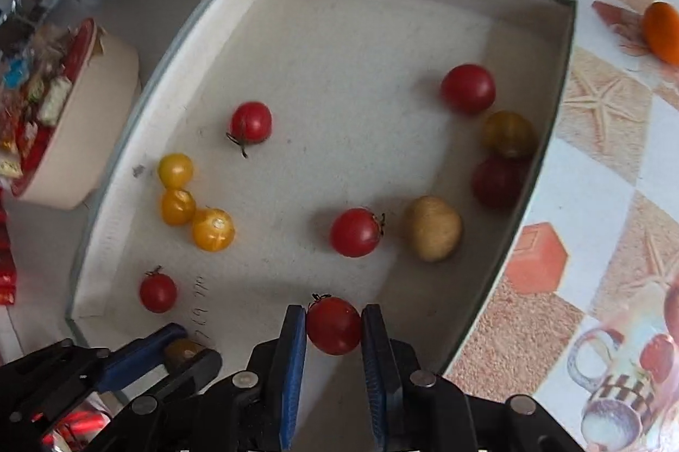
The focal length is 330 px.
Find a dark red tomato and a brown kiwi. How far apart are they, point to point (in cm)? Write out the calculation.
Dark red tomato: at (498, 181), depth ≈ 11.6 cm
Brown kiwi: at (432, 227), depth ≈ 11.5 cm
Gap in the image plane ≈ 3.3 cm
Depth gap = 11.6 − 11.5 = 0.1 cm
Distance = √(gap in the image plane² + depth gap²) = √(3.3² + 0.1²) = 3.3 cm
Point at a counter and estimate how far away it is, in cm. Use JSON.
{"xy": [611, 166], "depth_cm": 11.2}
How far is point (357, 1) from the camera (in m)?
0.165
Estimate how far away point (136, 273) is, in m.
0.196
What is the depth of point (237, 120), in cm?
15.4
